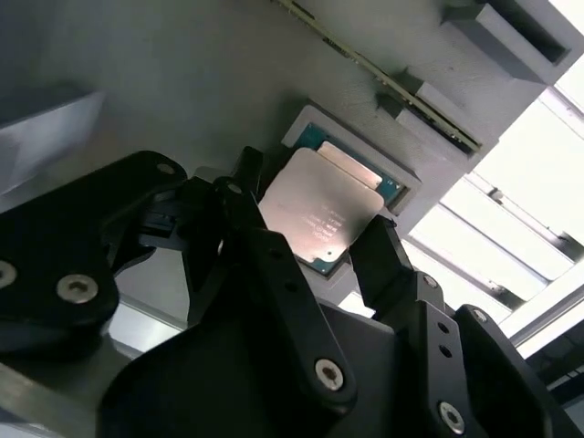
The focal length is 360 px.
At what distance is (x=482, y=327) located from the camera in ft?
0.338

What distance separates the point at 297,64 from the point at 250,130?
0.031 metres

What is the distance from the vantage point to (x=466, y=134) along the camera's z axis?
123mm

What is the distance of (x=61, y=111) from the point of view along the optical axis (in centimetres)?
12.1

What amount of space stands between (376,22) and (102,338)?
5.04 inches

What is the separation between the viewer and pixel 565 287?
19.0 centimetres

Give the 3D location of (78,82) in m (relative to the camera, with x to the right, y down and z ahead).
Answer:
(-0.082, -0.052, 0.138)

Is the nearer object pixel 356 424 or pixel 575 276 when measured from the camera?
pixel 356 424

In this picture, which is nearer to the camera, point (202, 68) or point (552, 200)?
point (202, 68)

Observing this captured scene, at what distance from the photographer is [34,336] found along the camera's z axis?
2.09 inches

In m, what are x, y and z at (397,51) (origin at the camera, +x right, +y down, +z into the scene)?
(0.039, -0.061, 0.131)

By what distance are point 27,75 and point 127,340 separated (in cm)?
15.0

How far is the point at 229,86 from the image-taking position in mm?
138

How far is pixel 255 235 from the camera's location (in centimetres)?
8.9

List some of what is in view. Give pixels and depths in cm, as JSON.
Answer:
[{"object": "cpu", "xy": [319, 212], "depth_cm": 14.7}, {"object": "grey holder plate", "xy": [228, 82], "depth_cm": 13.8}]

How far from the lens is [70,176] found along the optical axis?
0.157 m

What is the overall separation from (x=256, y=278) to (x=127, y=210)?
3.4 cm

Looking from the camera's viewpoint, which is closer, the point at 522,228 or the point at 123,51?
the point at 123,51
